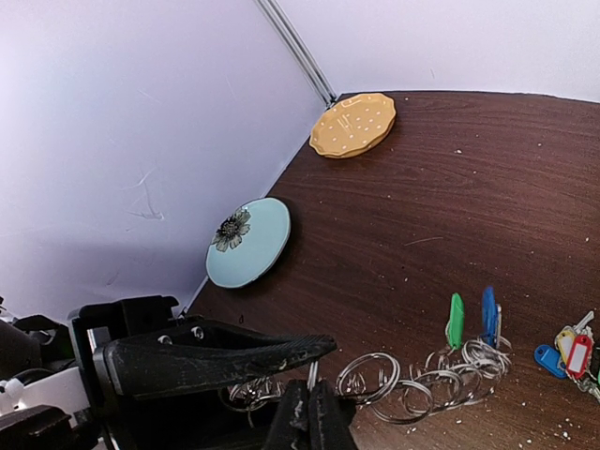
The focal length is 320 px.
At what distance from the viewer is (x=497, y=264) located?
0.343 meters

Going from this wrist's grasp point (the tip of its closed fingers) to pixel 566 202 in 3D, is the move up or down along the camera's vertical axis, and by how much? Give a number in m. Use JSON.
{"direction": "up", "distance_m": 0.081}

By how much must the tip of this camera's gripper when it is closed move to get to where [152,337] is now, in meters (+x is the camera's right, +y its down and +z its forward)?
(-0.062, -0.009, 0.020)

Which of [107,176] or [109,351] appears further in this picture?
[107,176]

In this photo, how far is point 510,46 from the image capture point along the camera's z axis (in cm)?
41.1

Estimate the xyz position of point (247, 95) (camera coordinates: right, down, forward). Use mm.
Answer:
(-128, -285, 667)

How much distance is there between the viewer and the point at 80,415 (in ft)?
0.325

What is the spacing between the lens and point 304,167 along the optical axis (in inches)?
26.00

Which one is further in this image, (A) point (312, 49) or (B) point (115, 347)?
(A) point (312, 49)

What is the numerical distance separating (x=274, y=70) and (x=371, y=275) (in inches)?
21.07

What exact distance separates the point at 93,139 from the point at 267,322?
0.441 meters

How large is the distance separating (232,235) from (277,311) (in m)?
0.217

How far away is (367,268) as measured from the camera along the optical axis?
0.444m

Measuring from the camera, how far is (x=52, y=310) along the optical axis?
0.463 meters

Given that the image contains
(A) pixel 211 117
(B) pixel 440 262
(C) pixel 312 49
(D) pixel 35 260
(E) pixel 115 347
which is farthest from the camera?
(C) pixel 312 49

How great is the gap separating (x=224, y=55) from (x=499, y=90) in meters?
0.565

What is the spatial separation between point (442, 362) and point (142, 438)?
0.322m

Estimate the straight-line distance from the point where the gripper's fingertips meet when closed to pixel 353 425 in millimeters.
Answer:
300

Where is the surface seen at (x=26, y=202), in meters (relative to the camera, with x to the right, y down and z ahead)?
(-0.480, -0.035, 0.404)

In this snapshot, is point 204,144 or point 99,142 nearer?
point 99,142

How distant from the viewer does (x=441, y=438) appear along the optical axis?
264mm

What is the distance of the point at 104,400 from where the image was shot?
95 millimetres

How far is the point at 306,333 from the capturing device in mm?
431

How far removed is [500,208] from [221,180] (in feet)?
1.767

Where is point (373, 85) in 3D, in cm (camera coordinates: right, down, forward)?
(16.5, -32.5, 70.0)

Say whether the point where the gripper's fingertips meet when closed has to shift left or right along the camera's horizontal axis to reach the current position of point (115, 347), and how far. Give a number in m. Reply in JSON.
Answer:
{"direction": "left", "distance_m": 0.067}

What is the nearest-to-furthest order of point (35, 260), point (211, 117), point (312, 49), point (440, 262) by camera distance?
1. point (440, 262)
2. point (35, 260)
3. point (211, 117)
4. point (312, 49)
